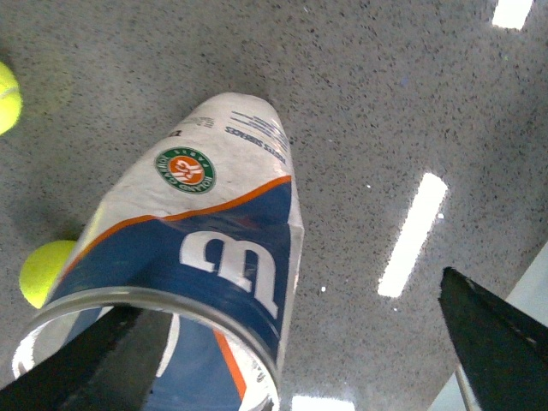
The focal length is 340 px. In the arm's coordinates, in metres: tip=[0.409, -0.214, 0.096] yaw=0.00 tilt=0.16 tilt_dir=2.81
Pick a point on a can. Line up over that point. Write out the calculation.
Can: at (201, 283)
Where the gripper would land: (319, 130)
Error right in the image ≈ -0.025 m
Error up in the image ≈ 0.009 m (as if seen from straight overhead; perspective puts the point's pixel below the landing spot)
Image right, in the arm's axes = (cos(yaw), sin(yaw)) = (cos(0.00), sin(0.00)) = (1.000, 0.000)
Image up, in the arm's axes = (-sin(yaw), cos(yaw)) = (0.000, 1.000)
Move = error right · image right + error up · image up = -0.025 · (1.000, 0.000) + 0.009 · (0.000, 1.000) = (-0.025, 0.009) m
New position = tip + move = (0.409, -0.214) + (-0.025, 0.009) = (0.384, -0.205) m
Length of the move = √((-0.025)² + 0.009²) = 0.027 m
Lined up to begin with (within 0.02 m)? 0.027 ≥ 0.02, so no
